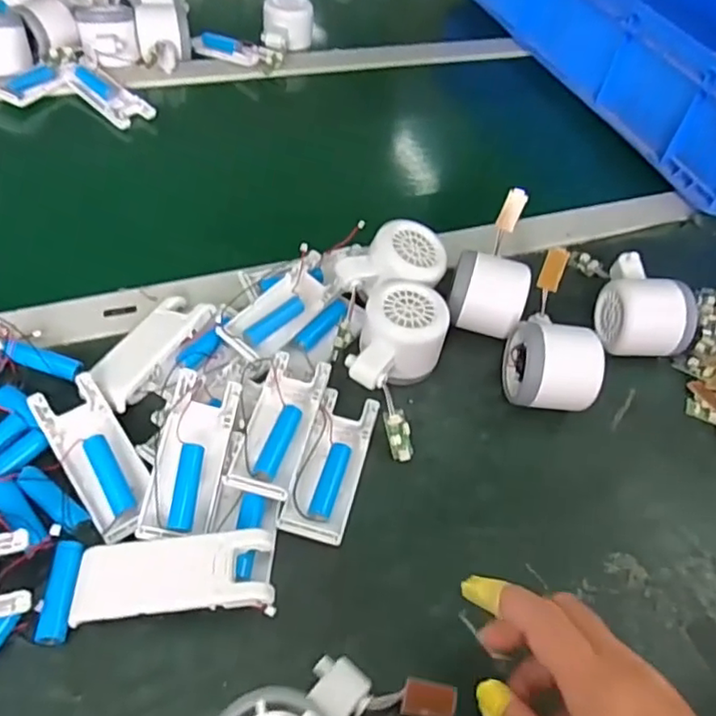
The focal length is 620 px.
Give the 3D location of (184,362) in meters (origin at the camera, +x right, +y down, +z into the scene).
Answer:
(-0.118, 0.003, 0.419)

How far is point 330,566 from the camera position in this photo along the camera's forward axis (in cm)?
35.8

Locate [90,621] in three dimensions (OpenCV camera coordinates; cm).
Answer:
(-13.8, 13.6, 31.9)

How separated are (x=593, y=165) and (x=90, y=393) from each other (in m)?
0.671

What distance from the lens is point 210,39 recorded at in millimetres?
718

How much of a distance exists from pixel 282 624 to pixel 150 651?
0.225 feet

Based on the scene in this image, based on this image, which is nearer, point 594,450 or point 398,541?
point 398,541

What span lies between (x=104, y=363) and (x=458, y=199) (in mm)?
647

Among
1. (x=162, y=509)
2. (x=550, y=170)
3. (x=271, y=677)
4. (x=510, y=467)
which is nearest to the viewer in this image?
(x=271, y=677)

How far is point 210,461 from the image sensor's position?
1.243 ft

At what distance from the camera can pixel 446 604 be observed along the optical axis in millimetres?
352

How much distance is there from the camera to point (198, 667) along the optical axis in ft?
1.044

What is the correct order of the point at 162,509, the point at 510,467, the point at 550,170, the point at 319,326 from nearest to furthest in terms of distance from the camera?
1. the point at 162,509
2. the point at 510,467
3. the point at 319,326
4. the point at 550,170

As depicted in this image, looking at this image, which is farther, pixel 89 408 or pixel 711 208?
pixel 711 208

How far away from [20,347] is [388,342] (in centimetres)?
23.8

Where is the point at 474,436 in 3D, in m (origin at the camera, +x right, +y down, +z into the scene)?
(0.080, 0.054, 0.426)

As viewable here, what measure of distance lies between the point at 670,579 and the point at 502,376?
168 millimetres

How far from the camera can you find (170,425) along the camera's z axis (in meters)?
0.375

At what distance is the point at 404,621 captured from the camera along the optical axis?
343mm

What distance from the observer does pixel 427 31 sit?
1.090 meters

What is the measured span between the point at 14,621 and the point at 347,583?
0.173 m

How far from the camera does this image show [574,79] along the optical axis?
73.4 centimetres

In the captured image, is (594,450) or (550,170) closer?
(594,450)
